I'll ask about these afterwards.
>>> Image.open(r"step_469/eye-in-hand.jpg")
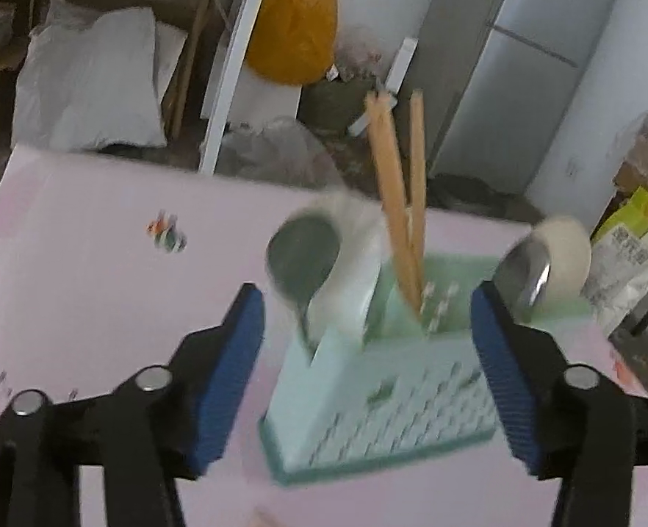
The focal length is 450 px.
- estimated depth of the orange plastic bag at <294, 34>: 1.49 m
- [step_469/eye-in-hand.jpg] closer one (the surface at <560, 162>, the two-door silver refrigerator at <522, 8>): the two-door silver refrigerator at <522, 8>
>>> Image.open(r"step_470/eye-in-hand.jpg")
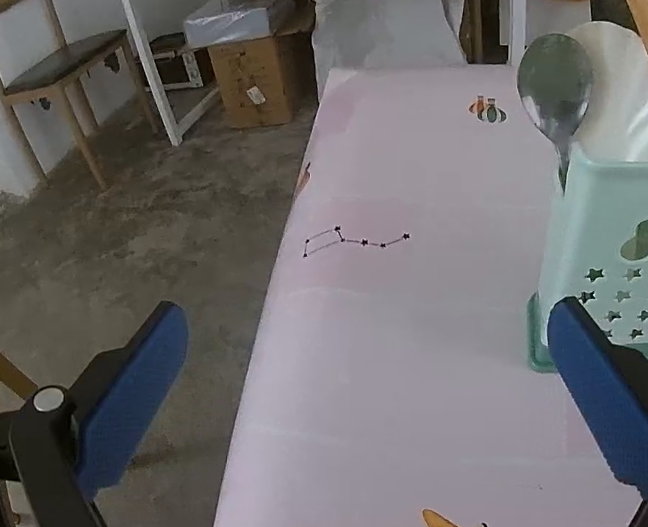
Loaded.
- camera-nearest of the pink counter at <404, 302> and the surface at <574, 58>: the surface at <574, 58>
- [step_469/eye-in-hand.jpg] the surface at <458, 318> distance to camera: 0.25 m
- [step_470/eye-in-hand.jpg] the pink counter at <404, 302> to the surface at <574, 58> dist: 0.18 m
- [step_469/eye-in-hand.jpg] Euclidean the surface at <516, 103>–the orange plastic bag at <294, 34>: 1.00 m
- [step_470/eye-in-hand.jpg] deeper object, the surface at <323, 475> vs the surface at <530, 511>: the surface at <323, 475>
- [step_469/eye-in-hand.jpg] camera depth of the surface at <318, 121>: 1.92 m
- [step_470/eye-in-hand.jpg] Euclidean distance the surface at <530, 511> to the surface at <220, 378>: 0.73 m
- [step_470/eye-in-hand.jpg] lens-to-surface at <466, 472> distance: 0.20 m
